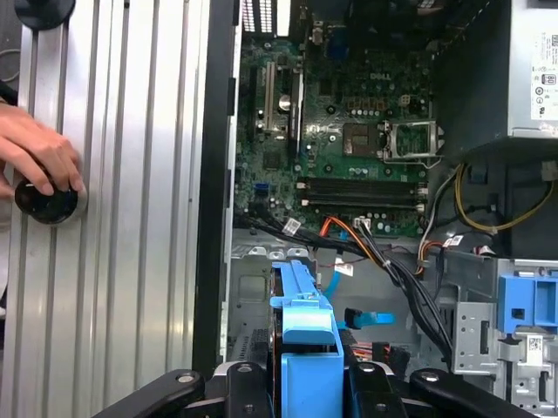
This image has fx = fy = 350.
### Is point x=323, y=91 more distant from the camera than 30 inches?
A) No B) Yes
A) No

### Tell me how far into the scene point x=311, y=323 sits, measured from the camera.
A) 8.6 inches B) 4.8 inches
B) 4.8 inches

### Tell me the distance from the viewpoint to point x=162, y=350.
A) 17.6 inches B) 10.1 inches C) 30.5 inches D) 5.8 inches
A) 17.6 inches

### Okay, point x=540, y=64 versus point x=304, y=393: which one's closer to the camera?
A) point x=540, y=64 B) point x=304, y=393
B) point x=304, y=393

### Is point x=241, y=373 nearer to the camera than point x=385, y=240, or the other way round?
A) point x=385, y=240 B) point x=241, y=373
B) point x=241, y=373

